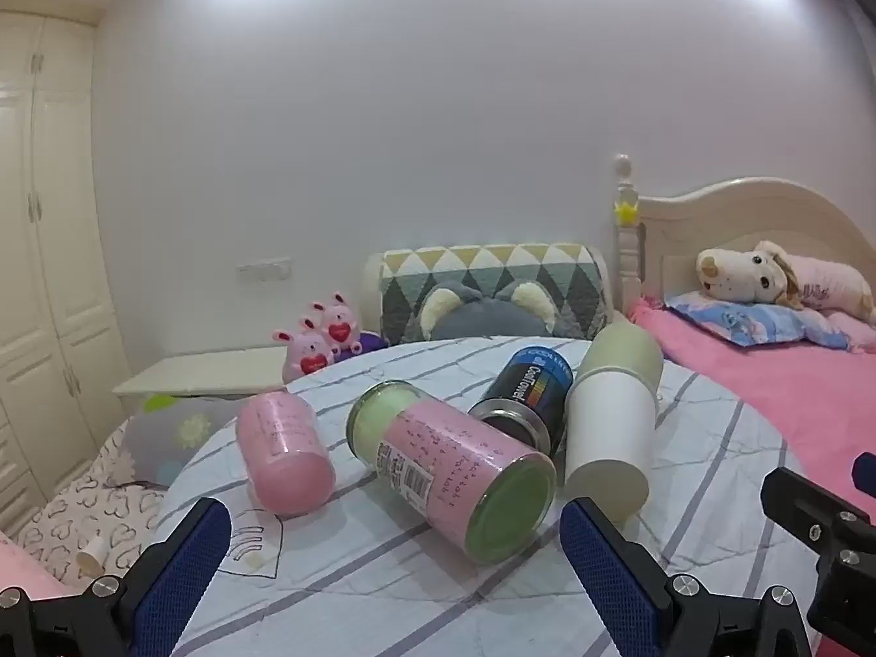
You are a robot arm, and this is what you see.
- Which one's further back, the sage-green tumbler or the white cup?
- The sage-green tumbler, I'd say.
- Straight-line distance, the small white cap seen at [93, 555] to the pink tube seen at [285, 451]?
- My estimate is 86.6 cm.
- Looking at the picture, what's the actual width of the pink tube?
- Around 5.2 cm, I'd say.
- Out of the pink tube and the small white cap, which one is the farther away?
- My answer is the small white cap.
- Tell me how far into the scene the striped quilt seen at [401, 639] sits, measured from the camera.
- It's roughly 15.8 cm from the lens.
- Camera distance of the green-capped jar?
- The green-capped jar sits about 19.3 cm away.
